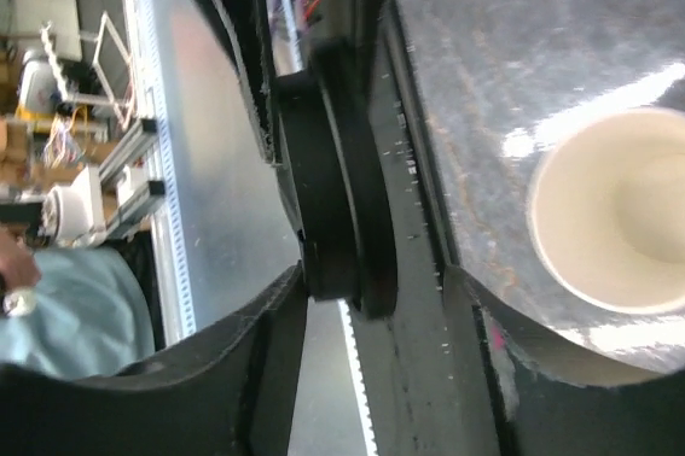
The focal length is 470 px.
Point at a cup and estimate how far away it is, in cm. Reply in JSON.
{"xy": [643, 212], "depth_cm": 27.9}
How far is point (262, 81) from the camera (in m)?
0.116
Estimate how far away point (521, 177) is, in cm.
33.5
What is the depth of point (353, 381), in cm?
46.1
